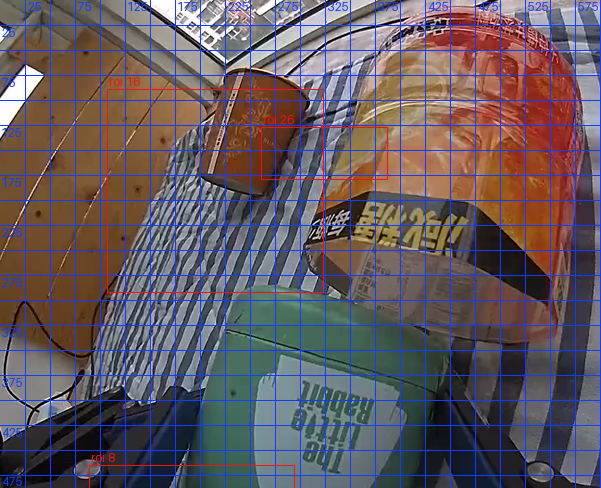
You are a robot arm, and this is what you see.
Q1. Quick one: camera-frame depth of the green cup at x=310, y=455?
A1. 3.3 inches

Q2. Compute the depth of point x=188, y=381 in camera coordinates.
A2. 9.5 inches

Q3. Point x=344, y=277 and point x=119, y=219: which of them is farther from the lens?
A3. Point x=119, y=219

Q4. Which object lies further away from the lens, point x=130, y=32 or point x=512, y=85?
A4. Point x=130, y=32

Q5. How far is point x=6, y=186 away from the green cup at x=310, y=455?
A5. 21.1 inches

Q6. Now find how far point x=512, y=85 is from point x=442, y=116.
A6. 1.0 inches

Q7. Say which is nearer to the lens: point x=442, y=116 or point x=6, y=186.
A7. Point x=442, y=116

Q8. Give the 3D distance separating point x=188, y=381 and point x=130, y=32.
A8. 21.5 inches

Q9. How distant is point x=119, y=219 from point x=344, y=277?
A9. 19.3 inches

